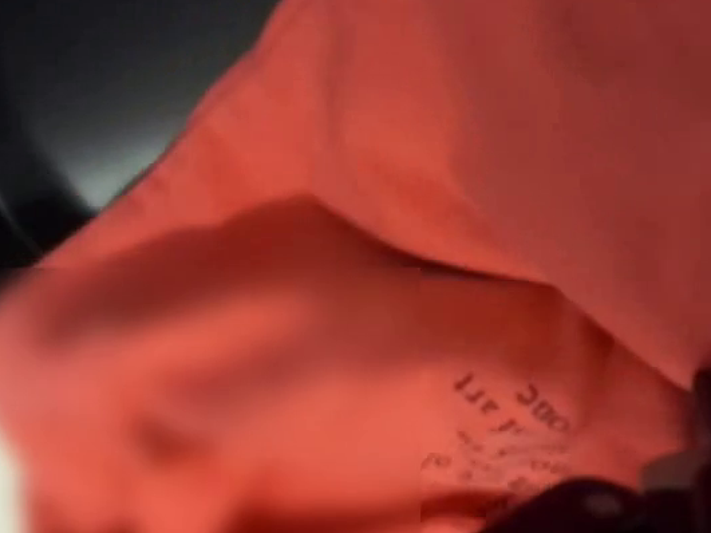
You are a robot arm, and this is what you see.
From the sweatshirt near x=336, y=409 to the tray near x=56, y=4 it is 4.3in.
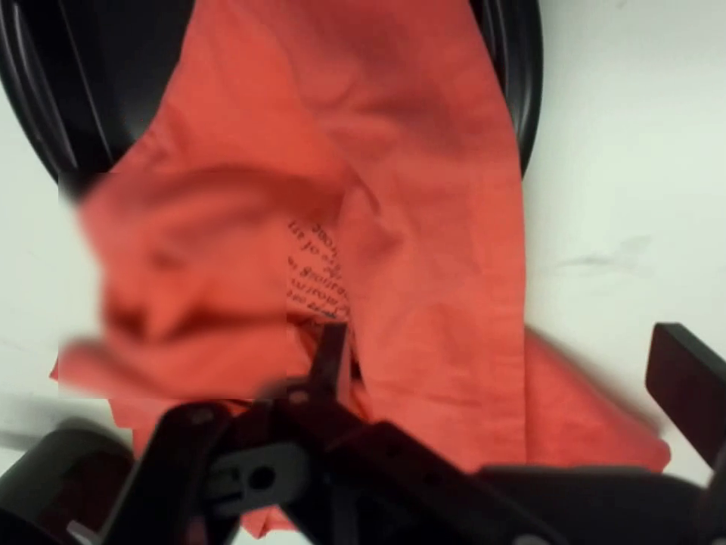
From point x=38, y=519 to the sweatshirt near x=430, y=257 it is 14.4in.
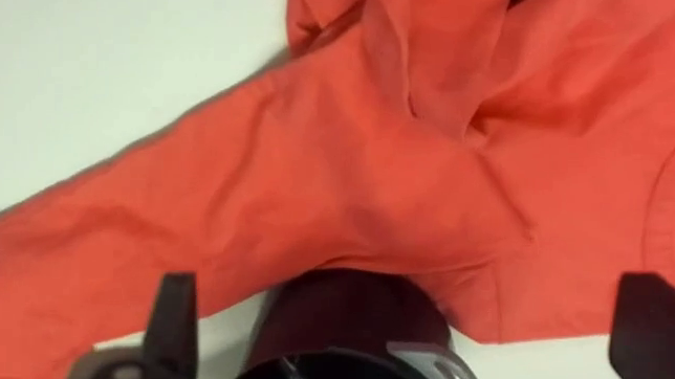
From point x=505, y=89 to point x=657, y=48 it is 2.7in.
